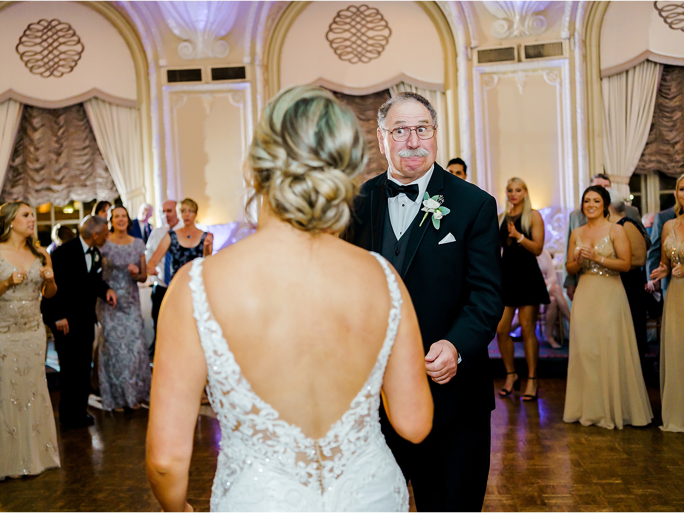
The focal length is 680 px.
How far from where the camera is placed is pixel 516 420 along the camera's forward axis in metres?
4.74

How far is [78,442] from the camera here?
4570mm

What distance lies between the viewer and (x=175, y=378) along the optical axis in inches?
47.3

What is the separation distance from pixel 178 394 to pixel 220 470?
0.71ft

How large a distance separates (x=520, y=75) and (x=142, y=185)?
15.8ft

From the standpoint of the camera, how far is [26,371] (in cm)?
391

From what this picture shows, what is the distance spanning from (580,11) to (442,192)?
6.78 meters

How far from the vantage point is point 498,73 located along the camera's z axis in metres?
8.15

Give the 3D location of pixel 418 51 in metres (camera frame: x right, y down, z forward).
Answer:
(0.95, -2.55, 8.51)

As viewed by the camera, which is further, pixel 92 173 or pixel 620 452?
pixel 92 173

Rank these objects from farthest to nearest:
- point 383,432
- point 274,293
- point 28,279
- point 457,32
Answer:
point 457,32
point 28,279
point 383,432
point 274,293

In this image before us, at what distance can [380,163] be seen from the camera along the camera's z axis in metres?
8.79

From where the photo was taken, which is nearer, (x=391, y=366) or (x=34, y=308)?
(x=391, y=366)

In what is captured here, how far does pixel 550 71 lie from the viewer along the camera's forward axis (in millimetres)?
8099

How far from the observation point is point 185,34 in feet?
26.8

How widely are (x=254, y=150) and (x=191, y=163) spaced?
745 centimetres

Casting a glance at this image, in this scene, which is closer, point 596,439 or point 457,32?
point 596,439

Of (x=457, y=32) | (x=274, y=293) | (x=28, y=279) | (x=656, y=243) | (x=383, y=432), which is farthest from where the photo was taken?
(x=457, y=32)

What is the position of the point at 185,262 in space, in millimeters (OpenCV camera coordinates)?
(-1277, 49, 5549)

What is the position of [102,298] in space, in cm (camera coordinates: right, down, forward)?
(-187, 33, 529)

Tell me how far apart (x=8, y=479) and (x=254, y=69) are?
229 inches

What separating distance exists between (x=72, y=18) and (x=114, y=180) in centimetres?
206

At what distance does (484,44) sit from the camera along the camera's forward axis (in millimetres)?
8170
